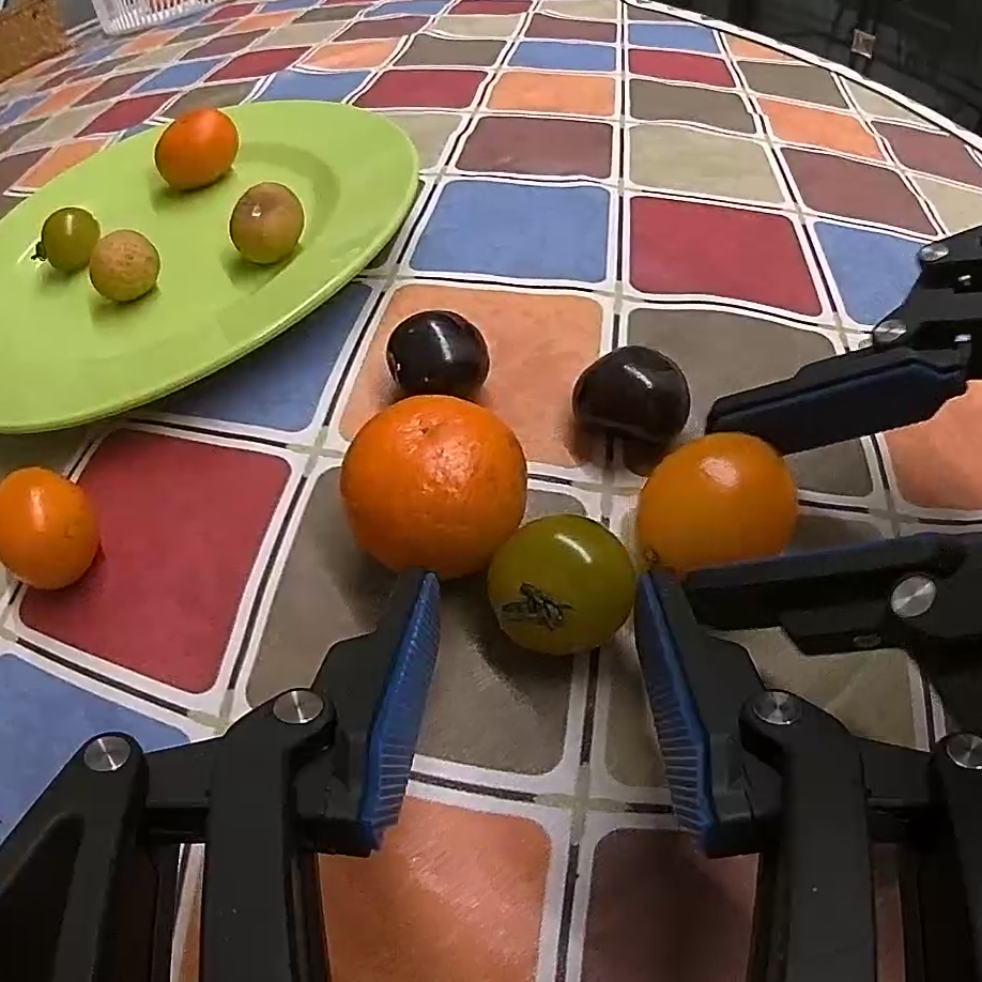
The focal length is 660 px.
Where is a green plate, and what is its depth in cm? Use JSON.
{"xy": [22, 344], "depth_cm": 18.9}
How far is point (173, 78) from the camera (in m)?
0.41
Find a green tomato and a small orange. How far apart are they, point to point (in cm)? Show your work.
Green tomato: pixel (564, 581), depth ≈ 11.8 cm
Small orange: pixel (433, 475), depth ≈ 12.5 cm
Gap across the image ≈ 3.1 cm
Depth gap = 12.5 - 11.8 = 0.7 cm
Straight-line distance = √(gap across the image² + depth gap²) = √(3.1² + 0.7²) = 3.2 cm
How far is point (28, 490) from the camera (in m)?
0.12
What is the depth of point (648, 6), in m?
0.49
